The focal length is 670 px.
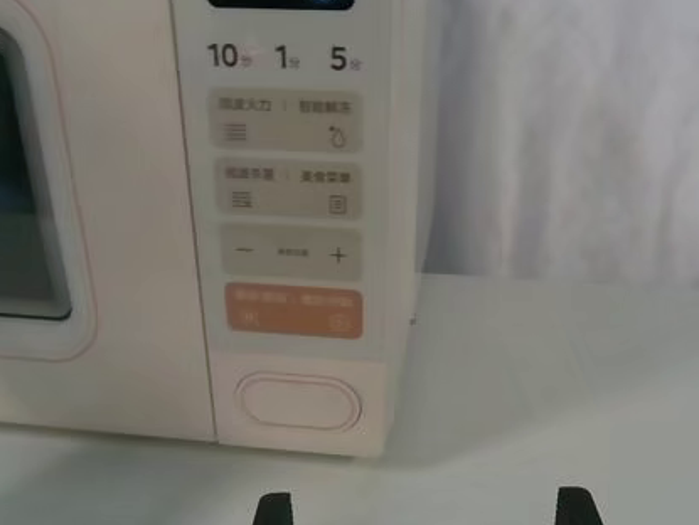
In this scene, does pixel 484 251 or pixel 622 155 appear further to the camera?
pixel 484 251

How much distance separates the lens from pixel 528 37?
539 millimetres

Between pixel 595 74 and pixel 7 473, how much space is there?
499 millimetres

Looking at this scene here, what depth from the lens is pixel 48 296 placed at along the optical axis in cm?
30.6

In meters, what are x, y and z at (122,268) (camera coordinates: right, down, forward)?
(-0.096, 0.003, 0.289)

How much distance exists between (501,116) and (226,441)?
375 mm

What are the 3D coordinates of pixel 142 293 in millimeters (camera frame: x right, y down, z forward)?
(-89, 14, 292)

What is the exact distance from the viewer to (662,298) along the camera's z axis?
0.496 m

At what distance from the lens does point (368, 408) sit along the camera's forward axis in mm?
297

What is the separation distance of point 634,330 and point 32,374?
0.372m

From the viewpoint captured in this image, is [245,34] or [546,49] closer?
[245,34]

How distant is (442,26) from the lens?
21.49 inches

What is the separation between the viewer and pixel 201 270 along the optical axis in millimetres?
282

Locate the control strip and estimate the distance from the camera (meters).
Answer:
(290, 194), 0.263 meters

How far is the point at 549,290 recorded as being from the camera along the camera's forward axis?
0.512m

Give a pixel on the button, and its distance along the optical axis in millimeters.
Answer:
(298, 403), 300 millimeters

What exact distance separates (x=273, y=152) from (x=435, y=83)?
1.108ft

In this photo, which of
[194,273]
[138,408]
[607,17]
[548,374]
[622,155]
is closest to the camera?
[194,273]

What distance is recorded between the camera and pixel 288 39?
241mm
